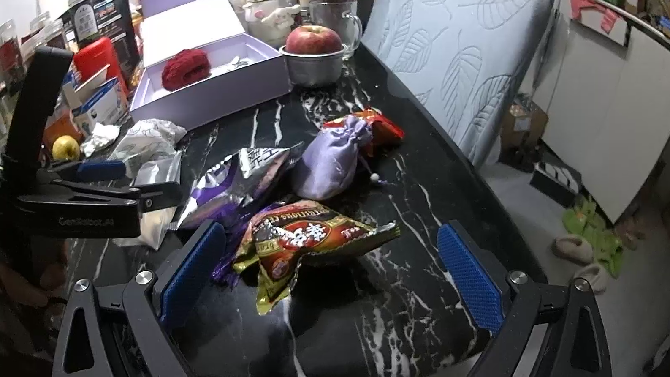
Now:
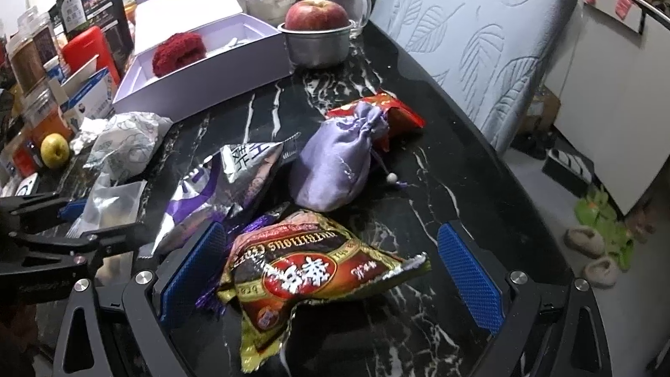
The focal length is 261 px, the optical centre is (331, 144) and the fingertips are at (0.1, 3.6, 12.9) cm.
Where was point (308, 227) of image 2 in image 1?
[309, 207]
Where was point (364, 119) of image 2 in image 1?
[352, 129]
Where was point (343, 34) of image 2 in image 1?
[337, 57]
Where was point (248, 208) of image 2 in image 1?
[257, 200]
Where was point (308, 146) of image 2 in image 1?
[308, 150]
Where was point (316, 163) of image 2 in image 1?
[314, 162]
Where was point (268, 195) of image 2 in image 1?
[274, 191]
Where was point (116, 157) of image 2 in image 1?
[138, 159]
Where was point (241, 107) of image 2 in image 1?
[247, 119]
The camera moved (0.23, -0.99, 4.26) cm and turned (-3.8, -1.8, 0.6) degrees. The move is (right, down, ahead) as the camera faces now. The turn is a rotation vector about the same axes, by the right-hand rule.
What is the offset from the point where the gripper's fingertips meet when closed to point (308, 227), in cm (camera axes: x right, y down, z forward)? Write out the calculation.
In image 1: (309, 207)
Lens distortion: small
With the camera's turn undone = (309, 207) rotated by (3.8, 1.8, -0.6) degrees = (318, 189)
Shift in y = 189 - 227 = -38 px
Pixels from centre = 189 - 144 = 45 px
Depth = (focal length * move down - pixels from centre * move ahead) / shift = (261 * (-0.99) - 45 * 4.26) / (-38) = (-258.39 - 191.7) / (-38) = -450.09 / (-38) = 11.8 cm
Right of the camera ≈ -1.1 cm
Down from the camera ≈ 3.9 cm
Offset = (right, down, depth) - fingertips = (-1.1, 3.9, 11.8) - (0.1, 3.6, 12.9) = (-1.2, 0.3, -1.1) cm
Would closing now pinch that exact spot? yes
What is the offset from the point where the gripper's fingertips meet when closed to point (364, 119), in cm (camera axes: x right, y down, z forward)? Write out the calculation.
In image 1: (352, 129)
Lens distortion: small
With the camera's turn undone = (352, 129) rotated by (3.8, 1.8, -0.6) degrees = (360, 111)
Shift in y = 111 - 119 = -8 px, too small to triangulate
Depth ≈ 15.8 cm
Right of the camera = (x - centre x) * depth / focal length = (364 - 331) * 15.8 / 261 = 2.0 cm
Down from the camera = (y - centre y) * depth / focal length = (119 - 144) * 15.8 / 261 = -1.5 cm
Offset = (right, down, depth) - fingertips = (2.0, -1.5, 15.8) - (0.1, 3.6, 12.9) = (1.9, -5.1, 2.9) cm
Would closing now pinch that exact spot? no
